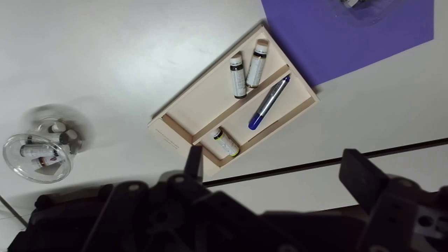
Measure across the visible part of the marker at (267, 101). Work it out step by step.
Real span ~ 12.6 cm
Opposite edges: (249, 128), (286, 75)
Span in the image = sqrt((286 - 249)**2 + (128 - 75)**2) = 65 px
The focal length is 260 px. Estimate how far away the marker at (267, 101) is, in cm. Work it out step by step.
Distance = focal length * real span / span in the image = 260 * 12.6 / 65 = 50.4 cm
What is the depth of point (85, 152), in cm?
56.7
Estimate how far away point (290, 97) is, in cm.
50.2
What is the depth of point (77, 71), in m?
0.472
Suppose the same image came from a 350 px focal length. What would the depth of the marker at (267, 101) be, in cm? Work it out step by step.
Distance = focal length * real span / span in the image = 350 * 12.6 / 65 = 67.8 cm
